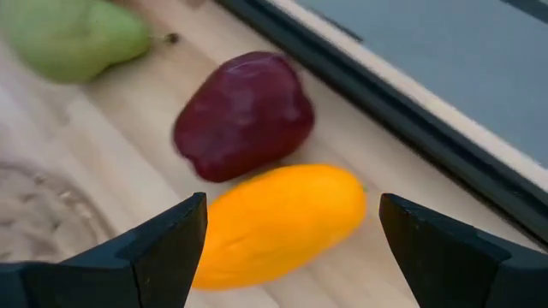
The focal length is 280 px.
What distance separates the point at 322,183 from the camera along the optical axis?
14.0 cm

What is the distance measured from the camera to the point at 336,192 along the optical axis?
137mm

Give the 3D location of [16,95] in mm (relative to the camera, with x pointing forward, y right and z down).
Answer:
(248, -229, -53)

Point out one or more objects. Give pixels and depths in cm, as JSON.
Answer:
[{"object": "plum", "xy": [244, 115], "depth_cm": 14.2}, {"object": "lemon", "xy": [278, 223], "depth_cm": 13.3}]

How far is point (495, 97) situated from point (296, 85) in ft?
0.44

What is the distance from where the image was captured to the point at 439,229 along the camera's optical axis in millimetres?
75

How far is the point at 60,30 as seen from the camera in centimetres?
18.3

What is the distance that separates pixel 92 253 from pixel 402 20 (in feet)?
0.75

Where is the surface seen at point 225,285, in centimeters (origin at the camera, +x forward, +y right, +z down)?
(14.1, -2.4, 6.6)

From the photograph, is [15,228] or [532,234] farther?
[15,228]

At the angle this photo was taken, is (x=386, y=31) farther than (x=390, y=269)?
Yes

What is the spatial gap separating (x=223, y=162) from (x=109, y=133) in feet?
0.42

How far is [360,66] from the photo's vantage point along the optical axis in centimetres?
17.9

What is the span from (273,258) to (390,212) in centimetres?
5.9

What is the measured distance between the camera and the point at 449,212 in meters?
0.17

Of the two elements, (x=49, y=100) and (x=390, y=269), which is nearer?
(x=390, y=269)

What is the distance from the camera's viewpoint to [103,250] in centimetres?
6.2

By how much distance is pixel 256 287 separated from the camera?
17.7cm
